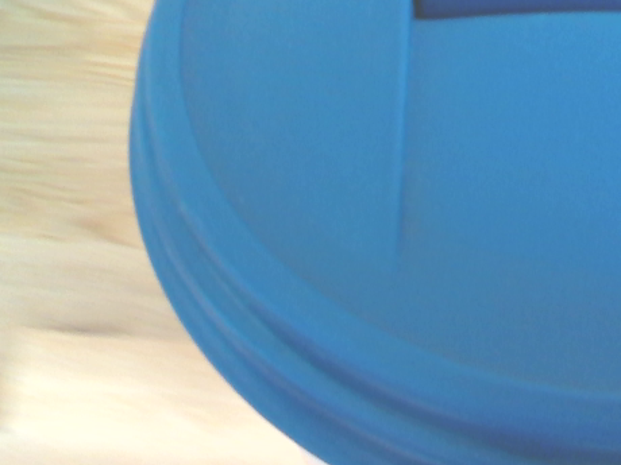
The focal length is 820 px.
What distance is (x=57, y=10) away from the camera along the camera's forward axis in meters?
0.514

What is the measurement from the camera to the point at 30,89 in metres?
0.490

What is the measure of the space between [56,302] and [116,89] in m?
0.134

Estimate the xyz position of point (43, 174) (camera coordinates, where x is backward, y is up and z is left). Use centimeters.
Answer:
(-46.8, 3.3, 14.9)

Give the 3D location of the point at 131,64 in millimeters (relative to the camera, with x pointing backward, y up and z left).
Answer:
(-497, 102, 107)

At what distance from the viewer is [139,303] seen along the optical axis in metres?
0.433

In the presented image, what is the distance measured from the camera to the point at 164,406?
0.411 meters

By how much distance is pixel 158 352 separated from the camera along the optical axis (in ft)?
1.385

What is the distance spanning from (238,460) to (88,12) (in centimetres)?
28.9

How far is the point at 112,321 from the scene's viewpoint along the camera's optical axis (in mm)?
430

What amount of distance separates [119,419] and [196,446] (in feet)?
0.134

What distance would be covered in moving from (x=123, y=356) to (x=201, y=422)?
0.053 metres

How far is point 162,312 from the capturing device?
1.410ft

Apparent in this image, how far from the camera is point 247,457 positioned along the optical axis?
0.399 metres

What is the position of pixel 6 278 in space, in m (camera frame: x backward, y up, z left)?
(-0.442, -0.024, 0.159)

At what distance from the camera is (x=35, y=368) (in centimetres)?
42.1
